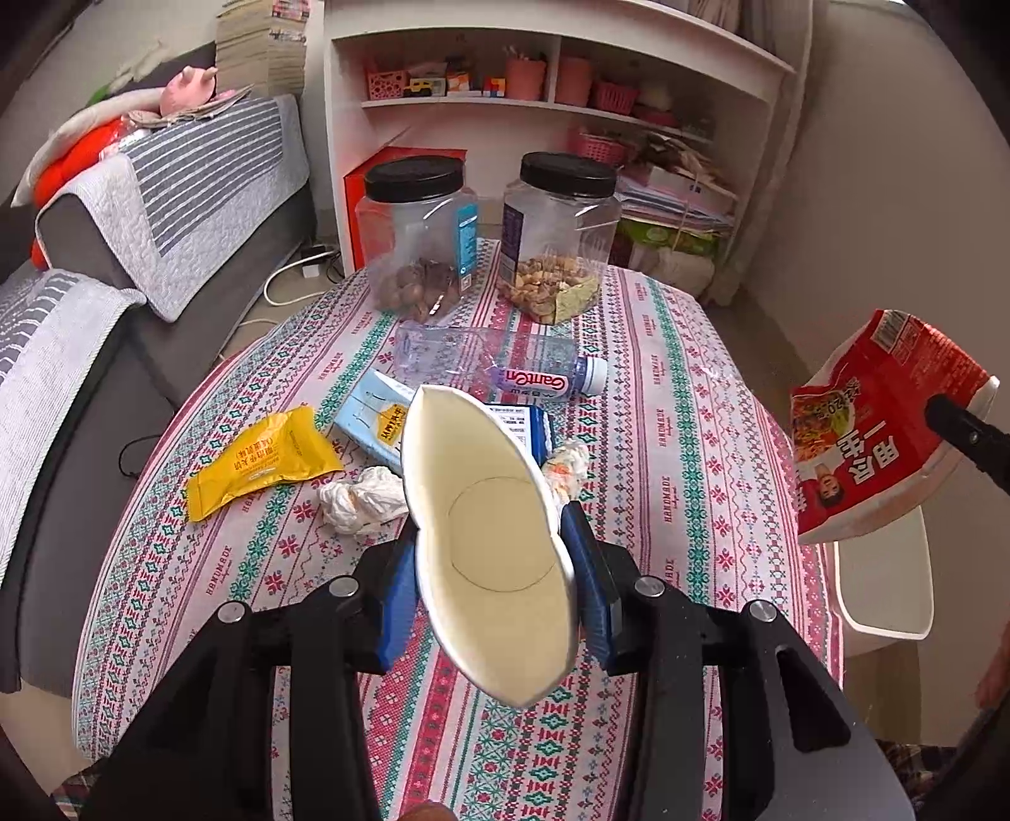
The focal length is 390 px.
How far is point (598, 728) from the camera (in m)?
0.17
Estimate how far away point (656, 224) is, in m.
0.78
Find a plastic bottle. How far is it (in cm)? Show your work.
Location: (464, 357)
Opposite edges: (395, 352), (607, 370)
Span in pixels = √((607 − 395)² + (370 − 352)²) = 213 px
Physical span ≈ 18.2 cm
Depth = focal length × physical span ÷ span in pixels = 390 × 18.2 ÷ 213 = 33.3 cm
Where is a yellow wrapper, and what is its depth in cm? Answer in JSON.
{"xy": [282, 448], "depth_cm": 27.1}
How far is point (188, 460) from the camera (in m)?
0.26
